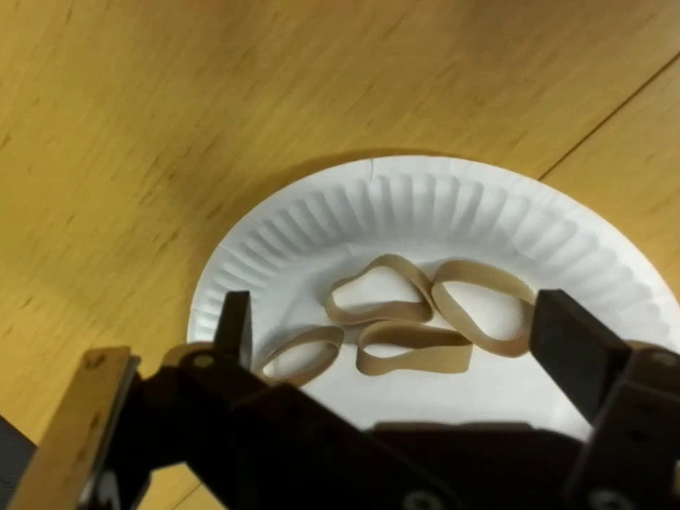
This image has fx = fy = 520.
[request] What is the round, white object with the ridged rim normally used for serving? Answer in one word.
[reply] Food
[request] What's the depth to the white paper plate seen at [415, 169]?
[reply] Around 21.3 cm
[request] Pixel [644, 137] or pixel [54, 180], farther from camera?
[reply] Pixel [54, 180]
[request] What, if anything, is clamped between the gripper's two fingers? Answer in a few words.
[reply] Nothing, the jaws are open
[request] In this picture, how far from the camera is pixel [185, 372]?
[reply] Around 10.8 cm
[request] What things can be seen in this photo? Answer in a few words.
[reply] Paper plate, tan rubber bands, wooden surface, black gripper
